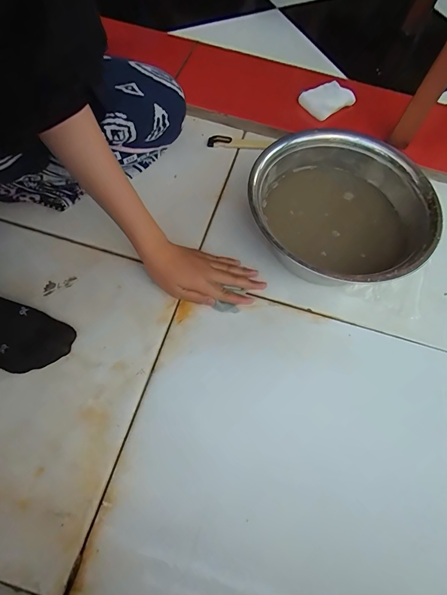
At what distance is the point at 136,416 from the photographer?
1.421 feet

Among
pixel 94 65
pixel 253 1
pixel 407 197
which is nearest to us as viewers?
pixel 94 65

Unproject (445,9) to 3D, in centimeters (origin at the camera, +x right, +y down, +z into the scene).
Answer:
(51.7, -67.0, 80.8)

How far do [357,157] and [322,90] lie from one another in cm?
20.4

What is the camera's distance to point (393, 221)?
0.539 metres

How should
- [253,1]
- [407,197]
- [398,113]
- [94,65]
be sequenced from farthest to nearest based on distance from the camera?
[253,1] > [398,113] > [407,197] > [94,65]

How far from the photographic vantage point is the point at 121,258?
51.9cm

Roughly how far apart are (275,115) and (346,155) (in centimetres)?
42.6

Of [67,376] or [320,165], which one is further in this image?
[320,165]

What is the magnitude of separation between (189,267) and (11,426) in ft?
0.953

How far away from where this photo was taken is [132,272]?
51.0cm

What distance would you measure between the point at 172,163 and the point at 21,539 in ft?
2.016

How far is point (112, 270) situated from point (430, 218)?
46.8 cm

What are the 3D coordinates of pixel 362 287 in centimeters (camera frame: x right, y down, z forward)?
(21.4, -1.6, 53.6)

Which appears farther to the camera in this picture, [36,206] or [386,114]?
[386,114]

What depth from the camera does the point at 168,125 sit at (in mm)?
534

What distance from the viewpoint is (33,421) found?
0.417 meters

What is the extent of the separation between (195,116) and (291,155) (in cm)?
23.3

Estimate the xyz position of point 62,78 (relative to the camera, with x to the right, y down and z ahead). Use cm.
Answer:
(-18.7, -25.6, 40.4)

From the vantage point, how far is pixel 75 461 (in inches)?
15.89

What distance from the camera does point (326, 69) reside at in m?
0.753

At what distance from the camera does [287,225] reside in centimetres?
53.6

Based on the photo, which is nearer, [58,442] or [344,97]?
[58,442]
